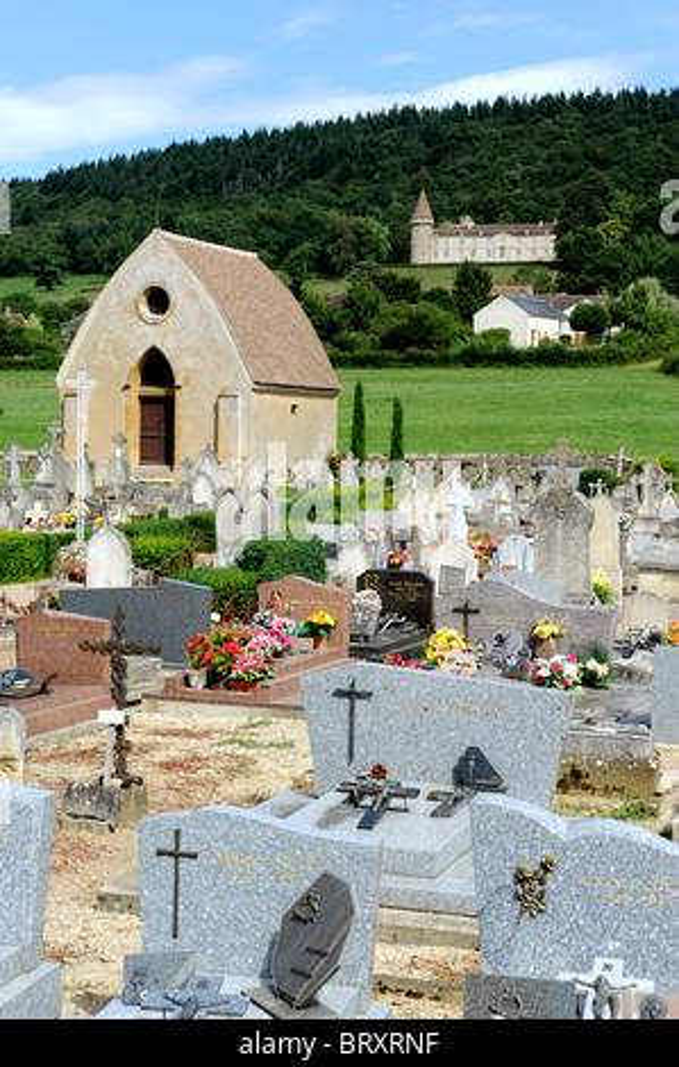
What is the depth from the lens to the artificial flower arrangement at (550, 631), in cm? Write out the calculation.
Edges: (532, 632), (566, 628)
Real span across the line of sight: about 38.0 cm
Span in the image = sqrt((566 - 532)^2 + (632 - 628)^2) = 34 px
Focal length: about 1320 px
Distance from the camera = focal length * real span / span in the image = 1320 * 38.0 / 34 = 1475.3 cm
